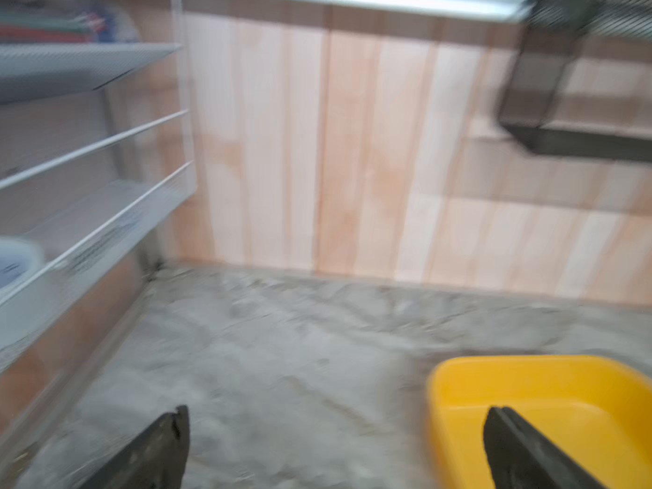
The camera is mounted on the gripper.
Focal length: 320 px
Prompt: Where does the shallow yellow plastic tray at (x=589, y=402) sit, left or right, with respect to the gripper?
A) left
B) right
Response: B) right

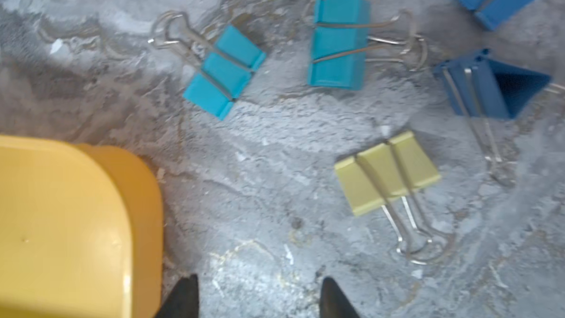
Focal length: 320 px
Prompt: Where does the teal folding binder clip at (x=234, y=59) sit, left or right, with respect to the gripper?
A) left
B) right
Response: A) left

